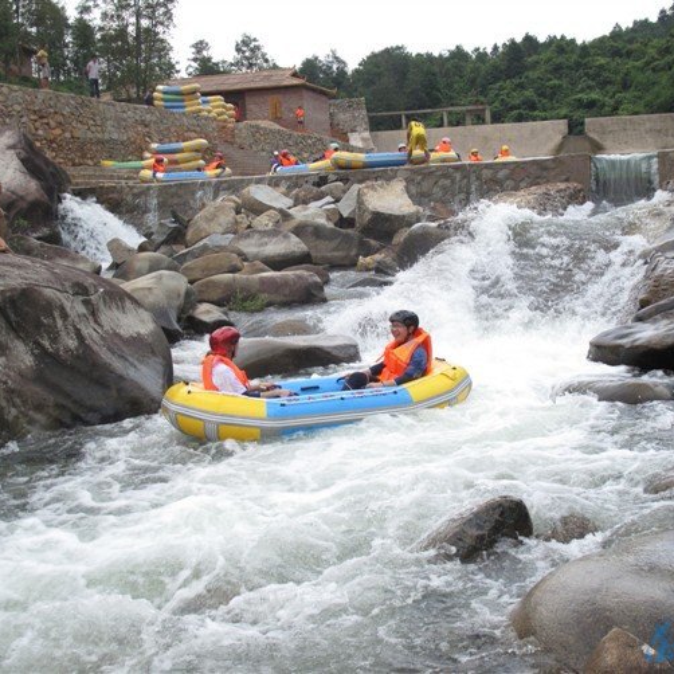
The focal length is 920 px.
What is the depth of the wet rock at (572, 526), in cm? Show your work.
Opposite edges: (546, 538), (595, 523)
Physical span ≈ 26.5 cm
Span in pixels = √((595 - 546)² + (538 - 523)²) = 51 px
Distance = focal length · physical span / span in pixels = 920 · 26.5 / 51 = 478.0 cm
